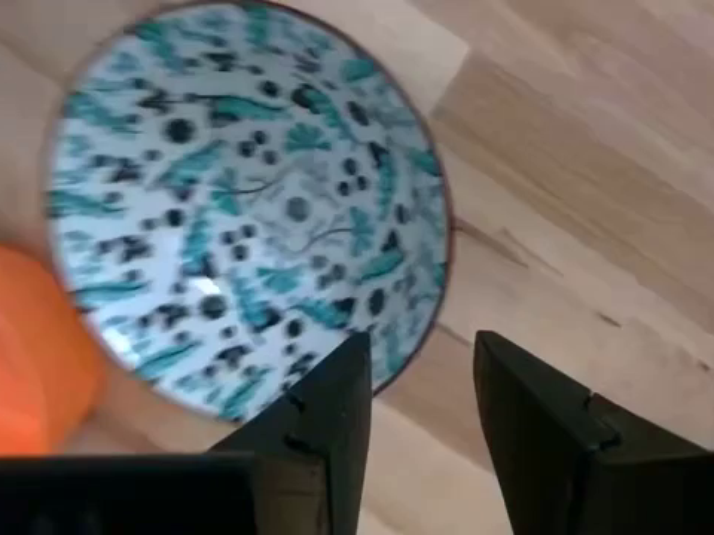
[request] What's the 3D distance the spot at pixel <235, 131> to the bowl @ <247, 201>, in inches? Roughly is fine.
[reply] My estimate is 1in.
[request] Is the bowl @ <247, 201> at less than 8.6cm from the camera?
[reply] no
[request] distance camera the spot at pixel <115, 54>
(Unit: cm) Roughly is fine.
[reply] 13cm from the camera.
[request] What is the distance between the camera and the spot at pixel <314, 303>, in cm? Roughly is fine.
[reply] 18cm.
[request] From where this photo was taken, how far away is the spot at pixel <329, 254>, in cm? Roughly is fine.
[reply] 18cm.
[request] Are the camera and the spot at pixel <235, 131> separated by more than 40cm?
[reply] no
